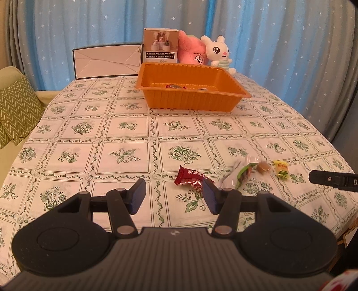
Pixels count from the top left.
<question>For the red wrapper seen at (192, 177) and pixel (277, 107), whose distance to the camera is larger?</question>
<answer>pixel (277, 107)</answer>
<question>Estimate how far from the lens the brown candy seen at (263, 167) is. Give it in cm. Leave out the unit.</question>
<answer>25.5</answer>
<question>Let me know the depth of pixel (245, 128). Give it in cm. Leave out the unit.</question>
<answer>36.7</answer>
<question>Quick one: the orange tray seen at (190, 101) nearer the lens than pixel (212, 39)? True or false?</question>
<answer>true</answer>
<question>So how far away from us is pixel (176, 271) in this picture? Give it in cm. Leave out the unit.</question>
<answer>4.0</answer>
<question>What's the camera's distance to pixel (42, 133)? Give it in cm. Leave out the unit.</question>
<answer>28.5</answer>
